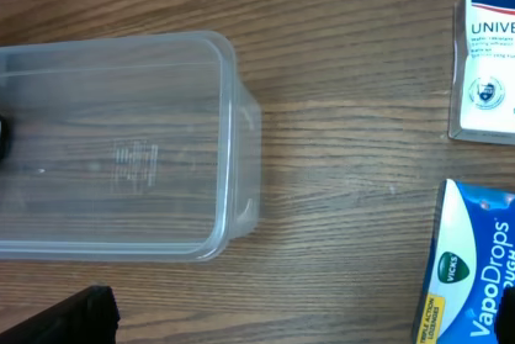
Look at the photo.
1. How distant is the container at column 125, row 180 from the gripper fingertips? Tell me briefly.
The container at column 125, row 180 lies roughly 0.287 meters from the fingertips.
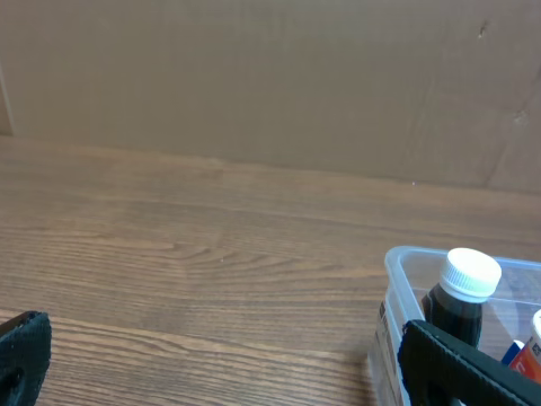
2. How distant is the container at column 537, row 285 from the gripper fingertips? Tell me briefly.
The container at column 537, row 285 lies roughly 0.279 meters from the fingertips.
